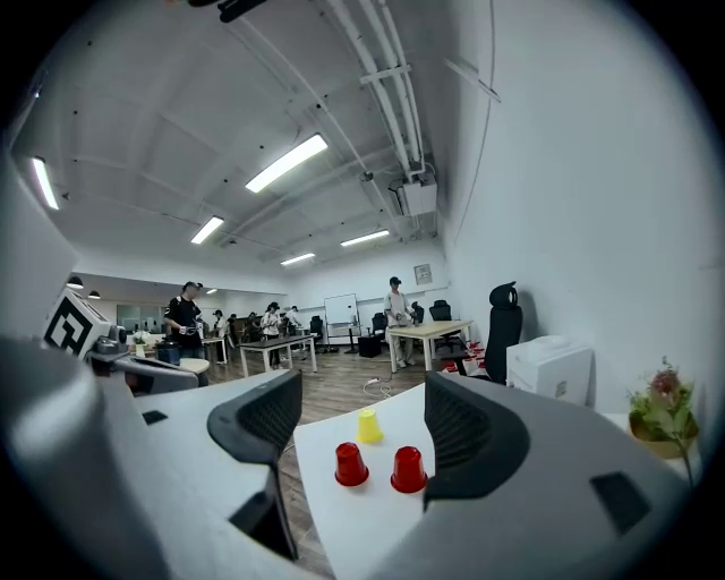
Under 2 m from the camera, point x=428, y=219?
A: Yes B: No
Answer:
B
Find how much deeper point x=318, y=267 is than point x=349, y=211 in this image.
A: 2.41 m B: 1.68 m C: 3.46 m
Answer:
A
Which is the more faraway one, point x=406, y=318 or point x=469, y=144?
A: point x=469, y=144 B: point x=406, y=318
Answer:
B
